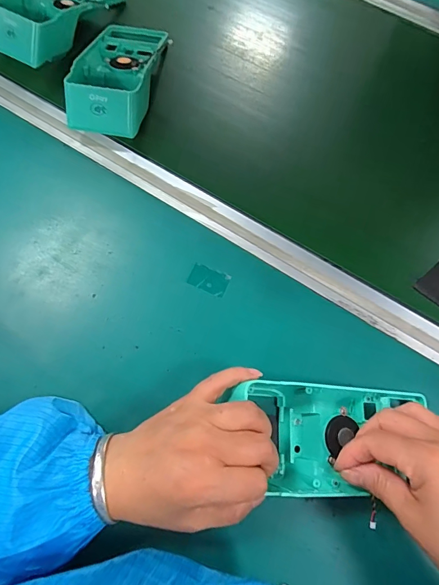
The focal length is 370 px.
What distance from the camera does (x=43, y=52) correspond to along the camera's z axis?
1.445 ft

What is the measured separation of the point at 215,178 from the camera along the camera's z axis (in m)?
1.003

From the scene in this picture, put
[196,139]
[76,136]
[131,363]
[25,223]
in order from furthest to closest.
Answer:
[196,139] > [76,136] > [25,223] > [131,363]

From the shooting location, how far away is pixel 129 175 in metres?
0.407

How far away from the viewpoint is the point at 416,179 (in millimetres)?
799

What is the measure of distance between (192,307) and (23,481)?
19.1cm

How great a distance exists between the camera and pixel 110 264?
37.6 cm

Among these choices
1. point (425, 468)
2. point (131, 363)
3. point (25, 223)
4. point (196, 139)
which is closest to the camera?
point (425, 468)

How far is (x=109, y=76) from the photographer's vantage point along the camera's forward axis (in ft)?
1.454

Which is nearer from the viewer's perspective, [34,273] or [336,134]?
[34,273]

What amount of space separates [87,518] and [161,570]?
65mm

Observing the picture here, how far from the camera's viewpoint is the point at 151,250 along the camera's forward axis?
0.380m

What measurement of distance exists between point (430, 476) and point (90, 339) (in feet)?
0.941

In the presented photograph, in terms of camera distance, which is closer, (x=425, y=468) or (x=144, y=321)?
(x=425, y=468)

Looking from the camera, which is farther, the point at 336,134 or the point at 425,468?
the point at 336,134

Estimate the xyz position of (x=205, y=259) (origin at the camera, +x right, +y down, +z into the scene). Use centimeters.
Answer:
(-1.5, -3.4, 37.8)

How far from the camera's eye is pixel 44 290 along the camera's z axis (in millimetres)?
359

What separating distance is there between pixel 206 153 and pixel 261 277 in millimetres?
719

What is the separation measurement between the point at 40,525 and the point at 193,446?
0.112 m

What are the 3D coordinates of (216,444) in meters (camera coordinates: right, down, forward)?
(-0.002, 0.102, 0.247)

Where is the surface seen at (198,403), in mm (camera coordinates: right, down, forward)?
(-15, 81, 271)

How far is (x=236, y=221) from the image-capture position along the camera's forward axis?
0.397 meters

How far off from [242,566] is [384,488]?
133 mm
